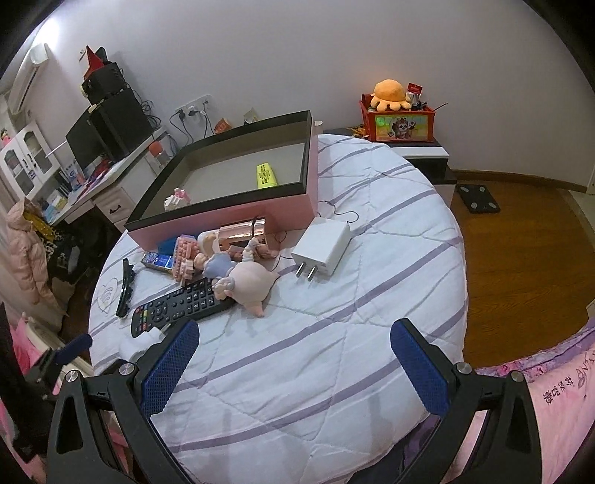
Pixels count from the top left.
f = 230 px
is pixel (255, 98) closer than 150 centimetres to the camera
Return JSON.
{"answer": true}

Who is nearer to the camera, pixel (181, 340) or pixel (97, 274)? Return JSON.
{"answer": "pixel (181, 340)"}

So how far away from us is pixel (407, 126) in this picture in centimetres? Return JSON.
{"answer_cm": 80.7}

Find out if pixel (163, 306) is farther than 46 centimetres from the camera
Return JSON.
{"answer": false}

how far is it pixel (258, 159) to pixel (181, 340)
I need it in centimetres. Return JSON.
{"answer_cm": 35.9}

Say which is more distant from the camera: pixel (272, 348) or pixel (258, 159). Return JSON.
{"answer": "pixel (258, 159)"}

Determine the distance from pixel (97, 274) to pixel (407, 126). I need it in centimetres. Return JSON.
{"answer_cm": 229.3}

